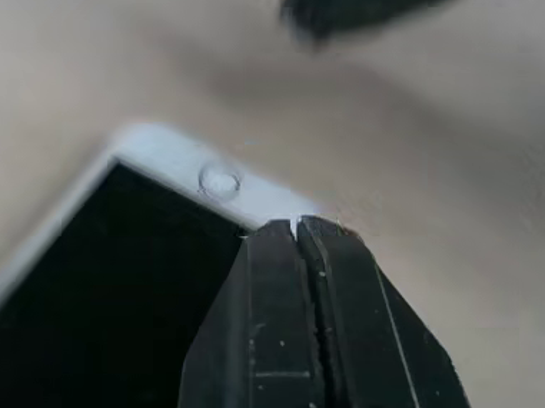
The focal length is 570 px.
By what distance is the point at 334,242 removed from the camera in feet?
0.26

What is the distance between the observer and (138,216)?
13.7 centimetres

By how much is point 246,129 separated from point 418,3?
5.7 centimetres

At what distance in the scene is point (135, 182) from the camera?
14.3 cm

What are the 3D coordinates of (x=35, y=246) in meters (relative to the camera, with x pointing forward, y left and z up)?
(0.125, 0.054, -0.010)

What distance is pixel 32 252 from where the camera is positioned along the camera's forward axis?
0.406 feet

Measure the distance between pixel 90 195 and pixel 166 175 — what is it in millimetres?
20

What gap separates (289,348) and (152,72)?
0.413 ft

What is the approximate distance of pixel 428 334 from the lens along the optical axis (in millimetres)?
66

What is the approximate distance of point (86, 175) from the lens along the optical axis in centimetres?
14.0

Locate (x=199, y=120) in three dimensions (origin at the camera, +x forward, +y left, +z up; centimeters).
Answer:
(16.2, 2.1, 2.4)

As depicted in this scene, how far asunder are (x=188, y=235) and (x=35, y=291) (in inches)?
1.48

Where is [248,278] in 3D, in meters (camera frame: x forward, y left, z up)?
(0.071, 0.003, -0.009)

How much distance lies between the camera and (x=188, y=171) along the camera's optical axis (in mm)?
150

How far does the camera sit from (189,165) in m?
0.15

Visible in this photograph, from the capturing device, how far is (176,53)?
0.18 meters
